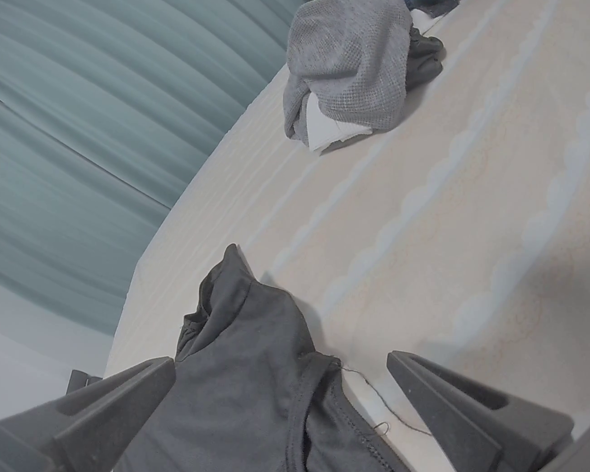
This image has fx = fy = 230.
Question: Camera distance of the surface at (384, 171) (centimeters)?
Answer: ~18.8 centimeters.

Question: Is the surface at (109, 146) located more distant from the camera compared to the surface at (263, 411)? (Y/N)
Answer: Y.

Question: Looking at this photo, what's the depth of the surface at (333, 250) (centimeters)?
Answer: ~18.6 centimeters.

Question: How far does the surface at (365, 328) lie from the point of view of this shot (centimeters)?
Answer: ~13.5 centimeters.

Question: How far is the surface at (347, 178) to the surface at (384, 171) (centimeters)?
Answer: ~3.9 centimeters.

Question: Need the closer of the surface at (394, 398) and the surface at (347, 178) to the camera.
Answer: The surface at (394, 398).

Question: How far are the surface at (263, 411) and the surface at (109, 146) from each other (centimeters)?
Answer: ~153.6 centimeters.

